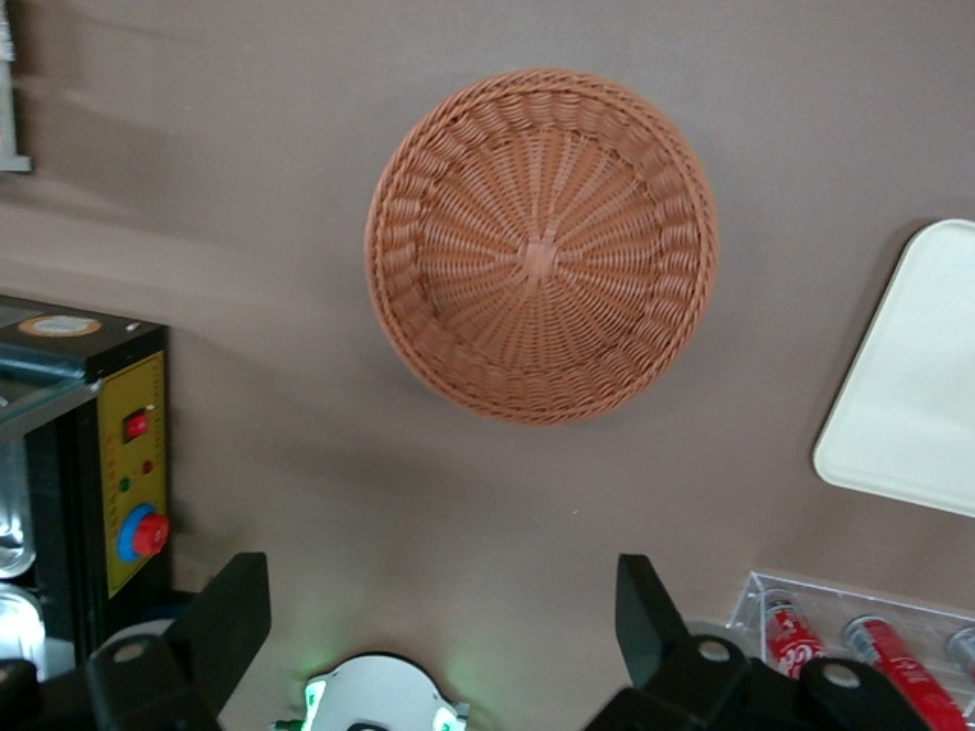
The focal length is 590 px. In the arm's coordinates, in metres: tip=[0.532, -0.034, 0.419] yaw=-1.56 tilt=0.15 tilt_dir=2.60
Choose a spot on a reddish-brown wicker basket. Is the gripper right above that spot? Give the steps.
Reddish-brown wicker basket: pixel (541, 244)
Where the gripper would land: (510, 303)
Error right in the image ≈ 0.028 m
Error up in the image ≈ 0.055 m
Image right, in the arm's axes = (cos(yaw), sin(yaw)) = (cos(-1.56), sin(-1.56)) = (0.011, -1.000)
Image up, in the arm's axes = (-sin(yaw), cos(yaw)) = (1.000, 0.011)
Move = error right * image right + error up * image up = 0.028 * (0.011, -1.000) + 0.055 * (1.000, 0.011) = (0.055, -0.027) m
Goal = tip + move = (0.532, -0.034) + (0.055, -0.027) = (0.587, -0.061) m
Distance to move = sqrt(0.055^2 + (-0.027)^2) = 0.061 m
Lined up (within 0.02 m)? 0.061 >= 0.02, so no
